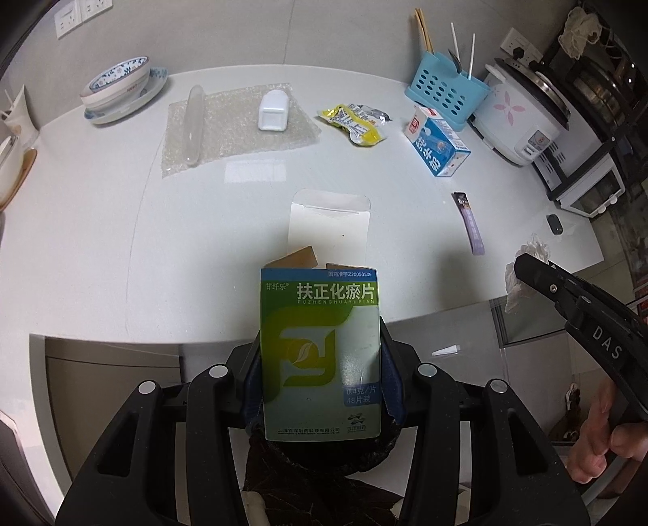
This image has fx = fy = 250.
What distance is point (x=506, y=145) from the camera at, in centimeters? 41.0 centimeters.
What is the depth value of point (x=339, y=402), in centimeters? 8.8 centimeters.
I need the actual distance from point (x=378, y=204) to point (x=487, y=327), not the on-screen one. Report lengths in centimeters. 138.5 centimeters.
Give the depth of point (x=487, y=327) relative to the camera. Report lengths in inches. 48.5 inches.
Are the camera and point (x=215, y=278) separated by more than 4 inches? Yes.
